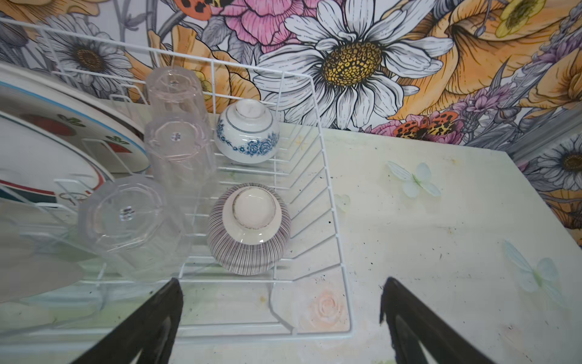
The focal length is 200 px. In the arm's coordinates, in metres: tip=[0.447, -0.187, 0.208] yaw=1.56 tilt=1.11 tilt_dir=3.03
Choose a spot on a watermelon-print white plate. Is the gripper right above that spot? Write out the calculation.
Watermelon-print white plate: pixel (50, 124)
Going straight down, the gripper lands at: (250, 320)
Gap right in the image ~ -0.197 m
Gap up in the image ~ 0.128 m
Image right, in the arm's axes = (cos(yaw), sin(yaw)) = (cos(1.56), sin(1.56)) = (0.011, 1.000)
Image up, in the arm's axes = (-sin(yaw), cos(yaw)) = (-1.000, 0.011)
Move = gap right * image right + gap up * image up = -0.197 * (0.011, 1.000) + 0.128 * (-1.000, 0.011) = (-0.130, -0.196) m
Target = tip + move = (0.447, -0.187) + (-0.130, -0.196) = (0.317, -0.383) m
Length of the move = sqrt((-0.130)**2 + (-0.196)**2) = 0.235 m
Lined up (within 0.02 m)? 0.235 >= 0.02, so no
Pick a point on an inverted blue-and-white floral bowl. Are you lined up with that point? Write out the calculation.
Inverted blue-and-white floral bowl: pixel (247, 135)
Going straight down, the gripper lands at: (250, 320)
Gap right in the image ~ -0.027 m
Gap up in the image ~ 0.214 m
Image right, in the arm's axes = (cos(yaw), sin(yaw)) = (cos(1.56), sin(1.56)) = (0.011, 1.000)
Image up, in the arm's axes = (-sin(yaw), cos(yaw)) = (-1.000, 0.011)
Move = gap right * image right + gap up * image up = -0.027 * (0.011, 1.000) + 0.214 * (-1.000, 0.011) = (-0.214, -0.025) m
Target = tip + move = (0.447, -0.187) + (-0.214, -0.025) = (0.233, -0.212) m
Length of the move = sqrt((-0.214)**2 + (-0.025)**2) = 0.215 m
Lined up (within 0.02 m)? 0.215 >= 0.02, so no
